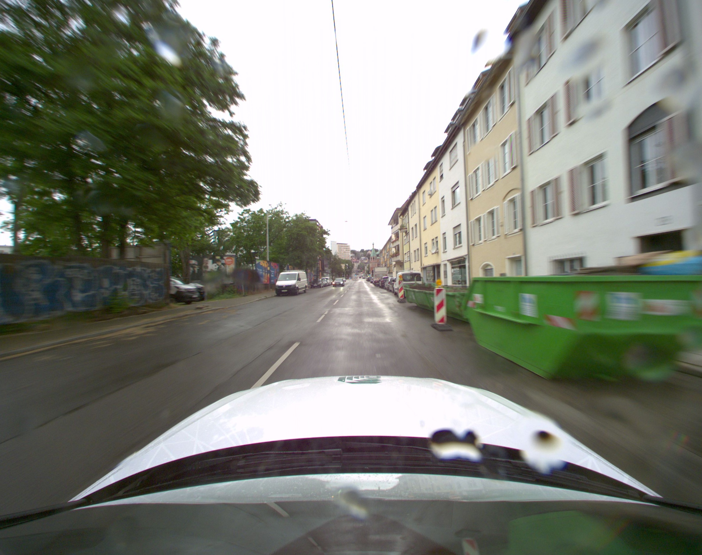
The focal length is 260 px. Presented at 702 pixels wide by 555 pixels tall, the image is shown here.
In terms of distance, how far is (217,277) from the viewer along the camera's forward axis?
2211cm

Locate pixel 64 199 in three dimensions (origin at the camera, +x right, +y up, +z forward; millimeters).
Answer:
(-10837, 2805, 9764)

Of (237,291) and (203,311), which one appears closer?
(203,311)

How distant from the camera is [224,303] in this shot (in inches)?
662

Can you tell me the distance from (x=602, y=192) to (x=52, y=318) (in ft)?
62.5

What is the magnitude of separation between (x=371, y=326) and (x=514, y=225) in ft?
35.0

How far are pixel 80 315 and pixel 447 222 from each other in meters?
23.5

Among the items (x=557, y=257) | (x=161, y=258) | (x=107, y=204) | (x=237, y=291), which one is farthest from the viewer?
(x=237, y=291)

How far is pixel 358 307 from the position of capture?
41.6 ft

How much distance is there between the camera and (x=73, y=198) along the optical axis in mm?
10403

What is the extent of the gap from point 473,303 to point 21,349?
10.1 metres

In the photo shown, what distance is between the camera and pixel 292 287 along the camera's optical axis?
79.4 feet

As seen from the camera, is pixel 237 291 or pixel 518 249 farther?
pixel 237 291

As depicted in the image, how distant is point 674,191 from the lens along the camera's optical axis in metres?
6.54

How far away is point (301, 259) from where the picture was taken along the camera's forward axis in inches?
1648

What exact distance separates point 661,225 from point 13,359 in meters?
14.8

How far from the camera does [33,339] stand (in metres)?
6.42

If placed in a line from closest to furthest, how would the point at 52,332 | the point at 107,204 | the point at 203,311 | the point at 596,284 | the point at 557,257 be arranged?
the point at 596,284, the point at 52,332, the point at 107,204, the point at 557,257, the point at 203,311

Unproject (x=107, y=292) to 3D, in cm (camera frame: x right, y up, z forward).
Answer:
(-1028, -69, 1085)

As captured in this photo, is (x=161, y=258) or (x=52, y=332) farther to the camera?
(x=161, y=258)

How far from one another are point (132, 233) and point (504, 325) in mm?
14490

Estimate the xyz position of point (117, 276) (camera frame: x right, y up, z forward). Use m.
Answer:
(-10.22, -0.02, 11.28)

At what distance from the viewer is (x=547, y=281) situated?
12.0 feet
